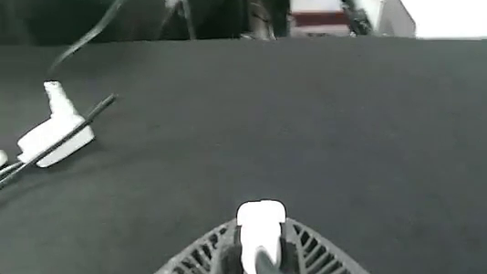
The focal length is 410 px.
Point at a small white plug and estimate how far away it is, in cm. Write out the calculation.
Pixel: (262, 224)
Endpoints: (240, 243), (280, 239)
Apparent span = sqrt((280 - 240)^2 + (243 - 239)^2) = 40 px
Real span ≈ 1.2 cm
Depth = focal length * real span / apparent span = 410 * 1.2 / 40 = 12.3 cm
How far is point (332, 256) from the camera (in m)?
0.11
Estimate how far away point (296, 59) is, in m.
0.42
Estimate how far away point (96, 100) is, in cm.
38.3
